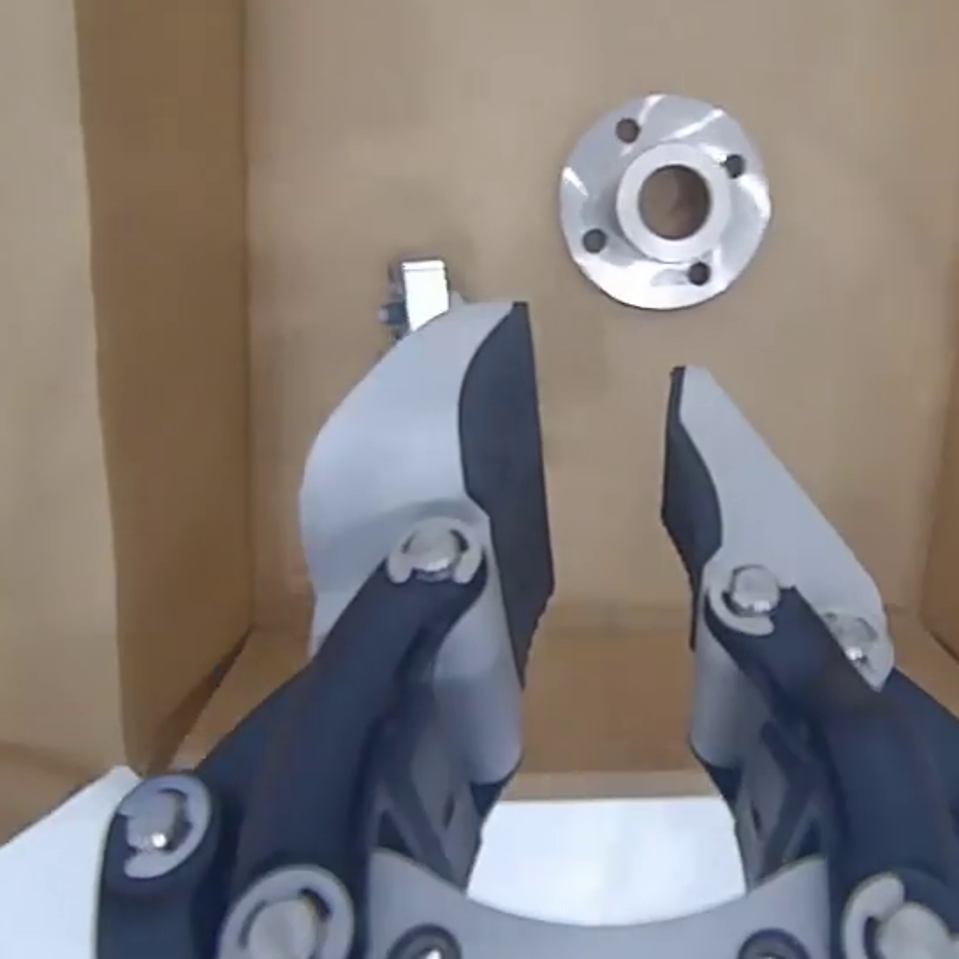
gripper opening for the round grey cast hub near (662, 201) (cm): 6
